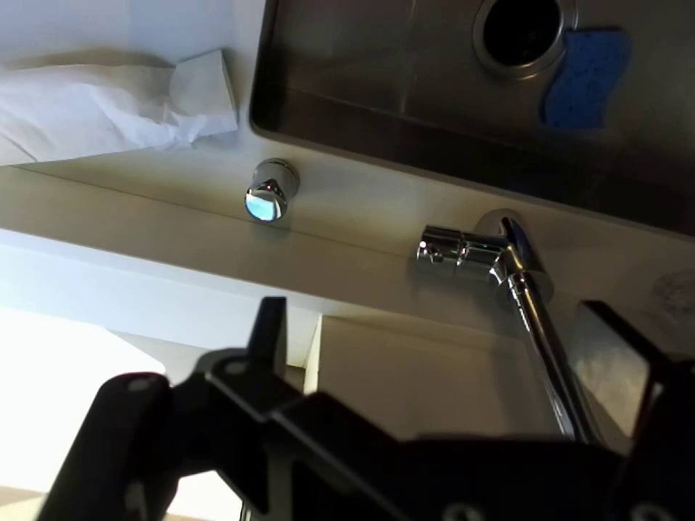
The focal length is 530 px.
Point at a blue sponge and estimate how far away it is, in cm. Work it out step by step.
Location: (596, 56)
Opposite edges: (561, 70), (613, 87)
Size in the image = √((613 - 561)² + (87 - 70)²) = 55 px
Actual size ≈ 6.5 cm
Distance from the camera = focal length · actual size / size in the image = 530 · 6.5 / 55 = 62.6 cm
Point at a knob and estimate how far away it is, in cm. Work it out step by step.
Location: (275, 179)
Opposite edges: (252, 180), (289, 200)
Size in the image = √((289 - 252)² + (200 - 180)²) = 42 px
Actual size ≈ 4.0 cm
Distance from the camera = focal length · actual size / size in the image = 530 · 4.0 / 42 = 50.5 cm
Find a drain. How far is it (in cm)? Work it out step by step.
Location: (519, 26)
Opposite edges: (473, 39), (561, 39)
Size in the image = 561 - 473 = 88 px
Actual size ≈ 10.1 cm
Distance from the camera = focal length · actual size / size in the image = 530 · 10.1 / 88 = 60.8 cm
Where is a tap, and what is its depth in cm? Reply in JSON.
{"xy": [490, 257], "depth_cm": 49.6}
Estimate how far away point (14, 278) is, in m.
0.509
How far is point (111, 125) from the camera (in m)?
0.477
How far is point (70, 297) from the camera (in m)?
0.521
